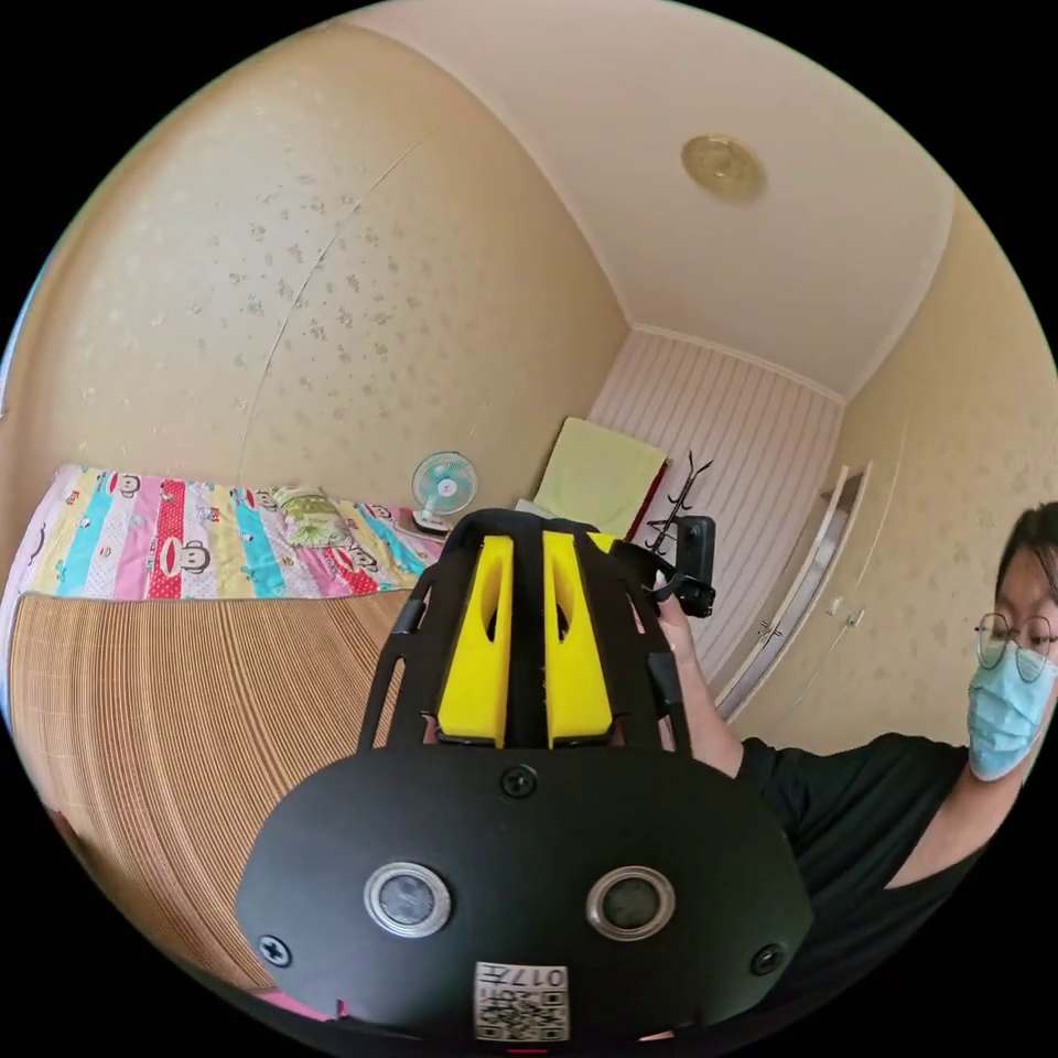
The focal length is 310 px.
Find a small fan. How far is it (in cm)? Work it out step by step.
Location: (444, 485)
Edges: (412, 492), (476, 492)
Size in the image = 476 - 412 = 64 px
True size ≈ 42.0 cm
Distance from the camera = focal length * true size / size in the image = 310 * 42.0 / 64 = 203.4 cm
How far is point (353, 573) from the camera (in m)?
1.151
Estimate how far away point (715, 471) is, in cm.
250.4
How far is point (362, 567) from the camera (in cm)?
122.8
